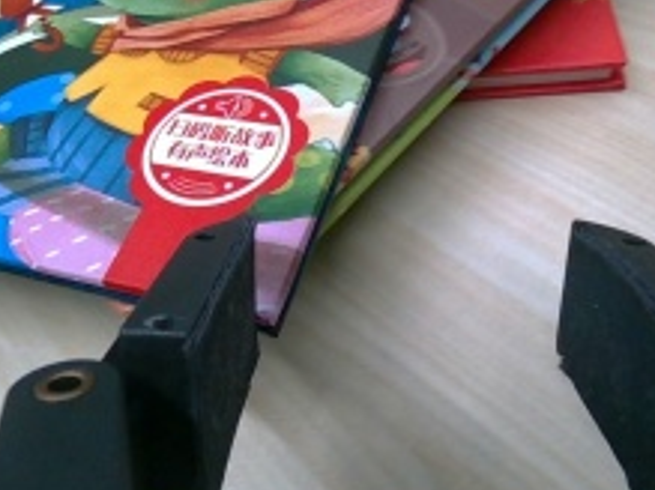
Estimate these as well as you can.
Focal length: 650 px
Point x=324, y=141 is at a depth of 5 inches.
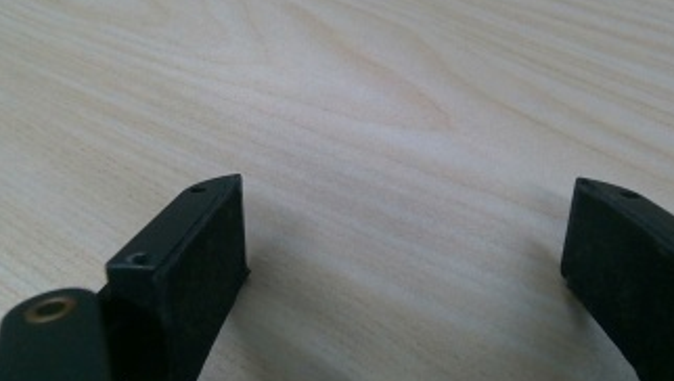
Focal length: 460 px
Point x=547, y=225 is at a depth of 4 inches.
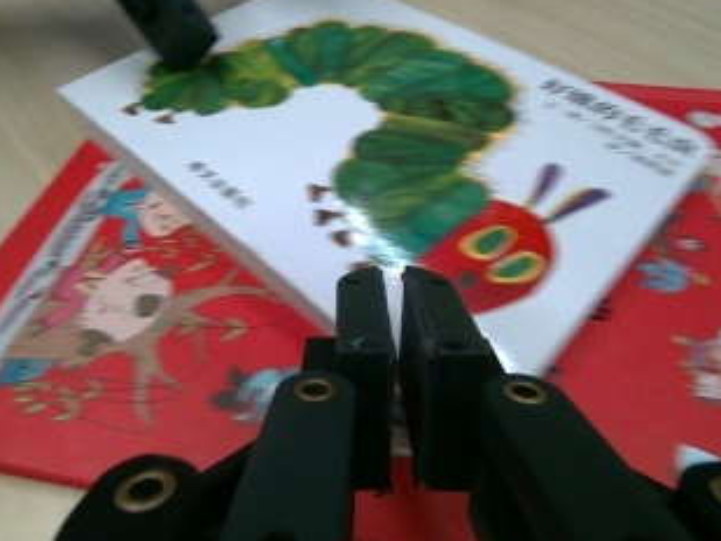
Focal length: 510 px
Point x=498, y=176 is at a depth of 6 inches.
